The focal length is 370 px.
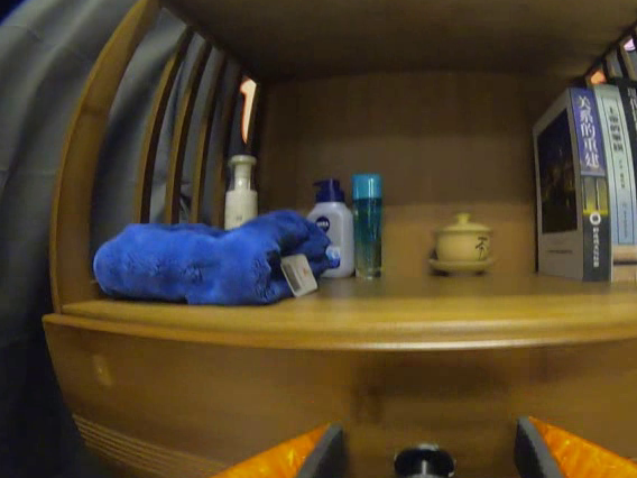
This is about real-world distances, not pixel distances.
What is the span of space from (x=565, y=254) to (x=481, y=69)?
36.8 centimetres

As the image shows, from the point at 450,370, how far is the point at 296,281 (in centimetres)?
16.4

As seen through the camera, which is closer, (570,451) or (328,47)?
(570,451)

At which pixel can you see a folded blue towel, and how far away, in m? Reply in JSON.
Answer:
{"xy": [209, 259], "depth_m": 0.233}

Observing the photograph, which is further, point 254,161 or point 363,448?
point 254,161

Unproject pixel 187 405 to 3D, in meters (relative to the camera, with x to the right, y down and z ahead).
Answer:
(-0.084, 0.104, 0.186)

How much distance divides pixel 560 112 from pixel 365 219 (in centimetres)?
27.7

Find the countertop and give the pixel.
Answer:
[432, 304]

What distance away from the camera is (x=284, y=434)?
0.165 m

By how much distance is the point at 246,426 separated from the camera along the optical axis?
0.173 m

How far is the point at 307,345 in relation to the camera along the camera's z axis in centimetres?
16.6

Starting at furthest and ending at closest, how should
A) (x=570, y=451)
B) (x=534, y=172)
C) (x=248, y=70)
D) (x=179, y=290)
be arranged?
1. (x=248, y=70)
2. (x=534, y=172)
3. (x=179, y=290)
4. (x=570, y=451)

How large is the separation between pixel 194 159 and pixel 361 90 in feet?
0.948

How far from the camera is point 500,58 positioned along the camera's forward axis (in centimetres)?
44.4

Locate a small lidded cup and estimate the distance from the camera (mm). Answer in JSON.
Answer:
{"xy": [463, 241], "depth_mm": 403}

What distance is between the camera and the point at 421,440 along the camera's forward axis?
144 mm

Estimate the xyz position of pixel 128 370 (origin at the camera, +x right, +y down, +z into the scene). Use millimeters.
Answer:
(-133, 88, 203)

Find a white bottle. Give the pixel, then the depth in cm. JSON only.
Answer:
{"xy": [333, 221], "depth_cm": 45.6}

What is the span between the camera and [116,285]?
0.254 m

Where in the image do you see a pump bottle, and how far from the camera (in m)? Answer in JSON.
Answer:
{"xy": [241, 192], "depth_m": 0.485}

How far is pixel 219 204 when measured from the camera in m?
0.482

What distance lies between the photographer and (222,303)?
0.765 feet
